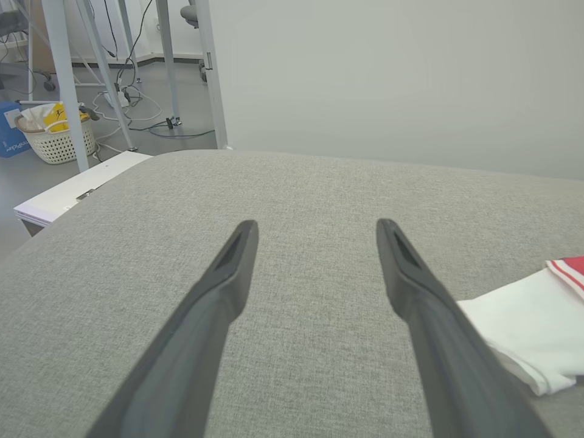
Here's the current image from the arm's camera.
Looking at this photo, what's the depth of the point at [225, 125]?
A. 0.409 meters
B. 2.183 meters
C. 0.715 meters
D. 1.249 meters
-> C
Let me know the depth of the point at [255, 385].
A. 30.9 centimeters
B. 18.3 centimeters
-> B
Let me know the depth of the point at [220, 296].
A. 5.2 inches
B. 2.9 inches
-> B
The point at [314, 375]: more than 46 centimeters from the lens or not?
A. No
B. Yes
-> A
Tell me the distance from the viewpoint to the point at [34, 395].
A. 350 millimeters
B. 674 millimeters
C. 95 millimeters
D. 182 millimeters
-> D
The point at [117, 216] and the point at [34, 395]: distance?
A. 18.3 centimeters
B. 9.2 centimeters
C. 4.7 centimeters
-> A
